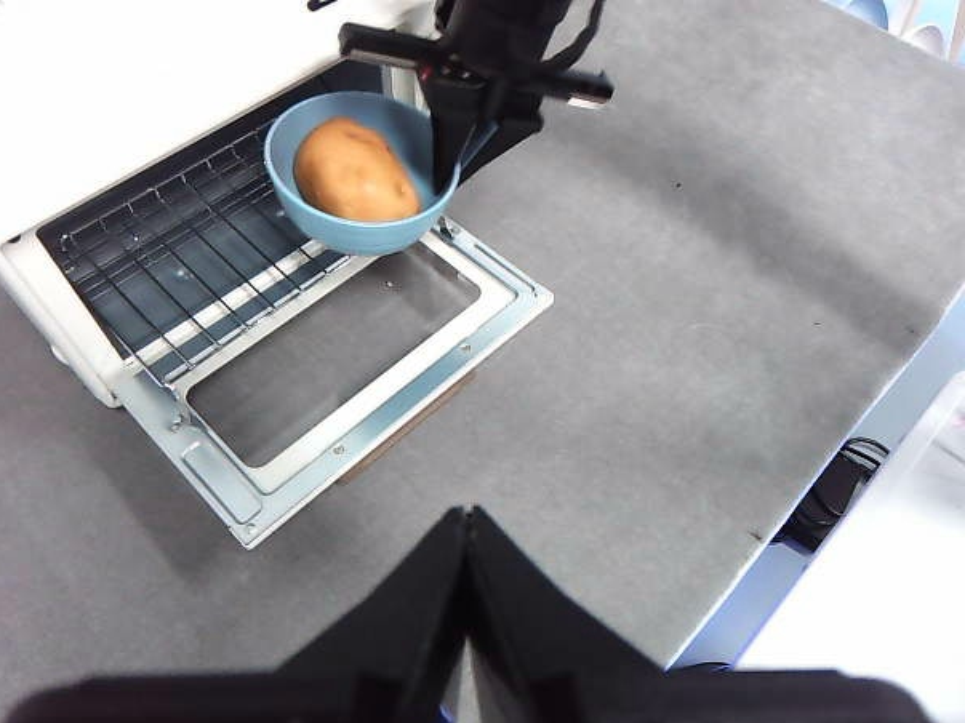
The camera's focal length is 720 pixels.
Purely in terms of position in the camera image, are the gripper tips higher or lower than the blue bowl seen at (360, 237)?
Lower.

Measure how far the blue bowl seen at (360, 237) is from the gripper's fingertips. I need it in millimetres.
383 mm.

